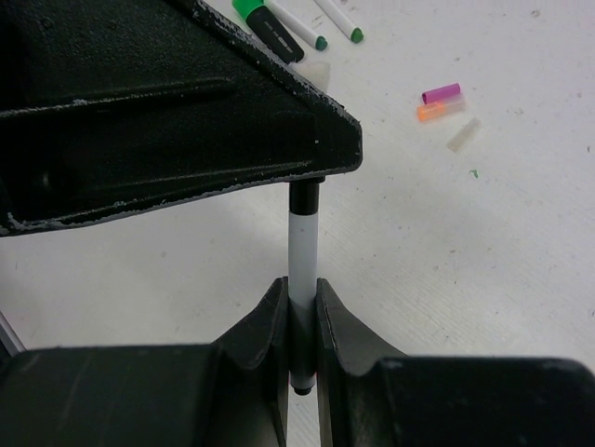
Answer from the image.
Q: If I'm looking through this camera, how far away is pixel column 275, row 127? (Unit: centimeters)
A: 8.5
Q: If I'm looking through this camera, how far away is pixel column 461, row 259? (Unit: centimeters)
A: 28.1
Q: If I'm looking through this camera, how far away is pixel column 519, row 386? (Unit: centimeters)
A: 3.2
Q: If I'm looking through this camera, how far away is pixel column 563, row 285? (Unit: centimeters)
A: 26.3
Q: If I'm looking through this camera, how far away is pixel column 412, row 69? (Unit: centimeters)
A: 33.7
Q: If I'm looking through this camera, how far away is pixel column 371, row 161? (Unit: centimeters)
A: 31.8
